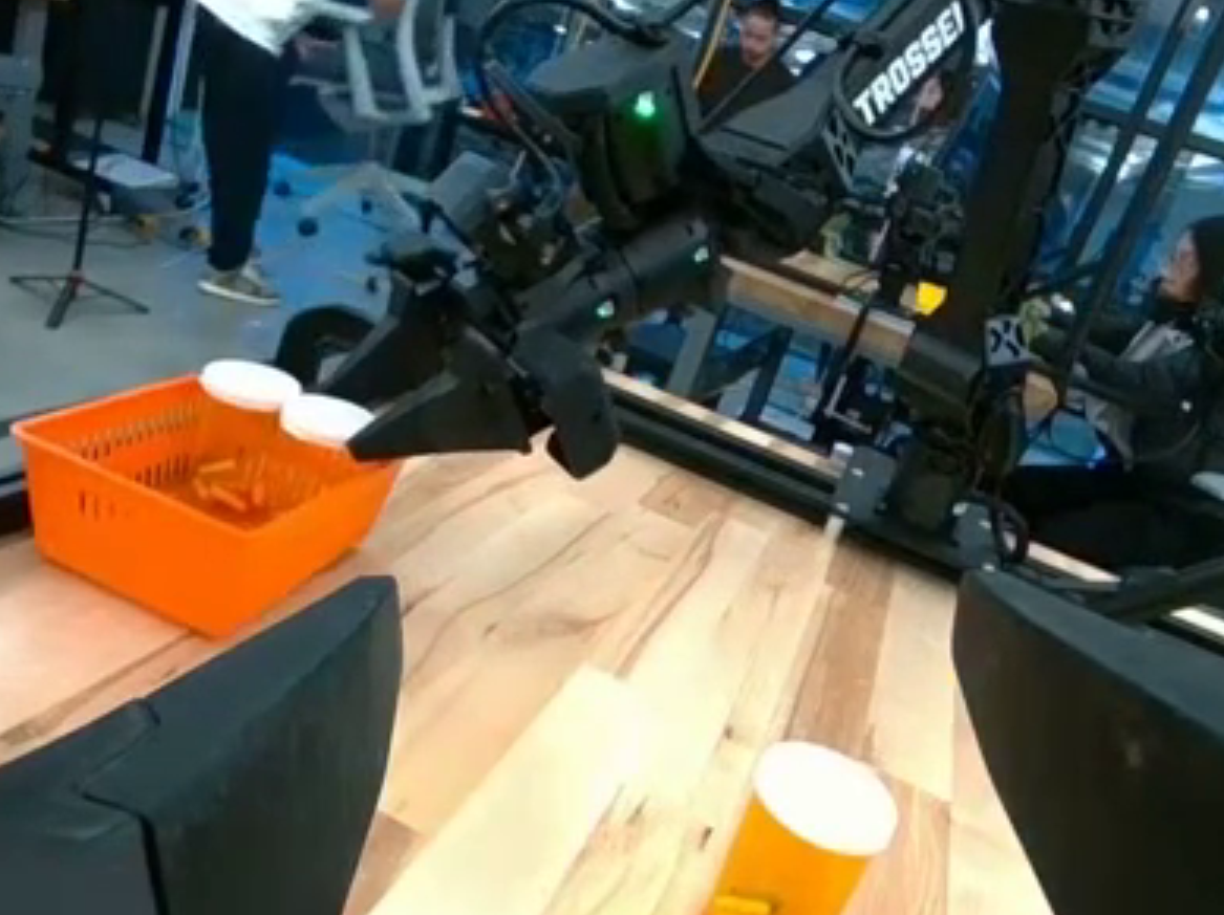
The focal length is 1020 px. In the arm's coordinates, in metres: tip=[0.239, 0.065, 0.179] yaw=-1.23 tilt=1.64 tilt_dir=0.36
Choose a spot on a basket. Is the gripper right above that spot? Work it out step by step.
Basket: pixel (206, 570)
Spot straight below the gripper: below the picture
Error right in the picture ≈ -0.118 m
Error up in the picture ≈ 0.254 m
Picture right, in the arm's axes = (cos(yaw), sin(yaw)) = (cos(-1.23), sin(-1.23)) = (0.334, -0.942)
Picture up, in the arm's axes = (-sin(yaw), cos(yaw)) = (0.942, 0.334)
Move = error right × picture right + error up × picture up = -0.118 × (0.334, -0.942) + 0.254 × (0.942, 0.334) = (0.200, 0.196) m
New position = tip + move = (0.239, 0.065) + (0.200, 0.196) = (0.439, 0.261) m
Distance to move = √(0.200² + 0.196²) = 0.280 m
Lined up (within 0.02 m)? 0.280 ≥ 0.02, so no
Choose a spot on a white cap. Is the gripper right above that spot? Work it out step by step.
White cap: pixel (250, 385)
Spot straight below the gripper: below the picture
Error right in the picture ≈ -0.147 m
Error up in the picture ≈ 0.362 m
Picture right, in the arm's axes = (cos(yaw), sin(yaw)) = (cos(-1.23), sin(-1.23)) = (0.334, -0.942)
Picture up, in the arm's axes = (-sin(yaw), cos(yaw)) = (0.942, 0.334)
Move = error right × picture right + error up × picture up = -0.147 × (0.334, -0.942) + 0.362 × (0.942, 0.334) = (0.292, 0.259) m
New position = tip + move = (0.239, 0.065) + (0.292, 0.259) = (0.531, 0.324) m
Distance to move = √(0.292² + 0.259²) = 0.390 m
Lined up (within 0.02 m)? 0.390 ≥ 0.02, so no
